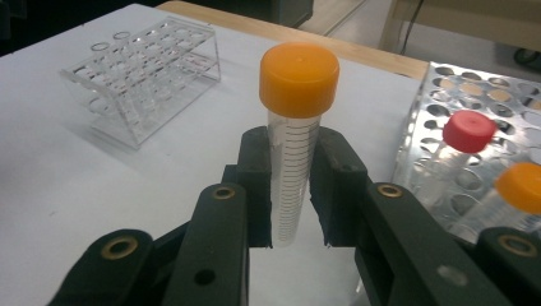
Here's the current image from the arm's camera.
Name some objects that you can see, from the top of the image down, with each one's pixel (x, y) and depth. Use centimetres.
- glass test tube: [123, 54], 30.5 cm
- glass test tube: [101, 61], 29.3 cm
- glass test tube: [299, 80], 6.7 cm
- clear acrylic tube rack: [132, 86], 26.7 cm
- glass test tube: [466, 134], 12.8 cm
- glass test tube: [514, 200], 11.9 cm

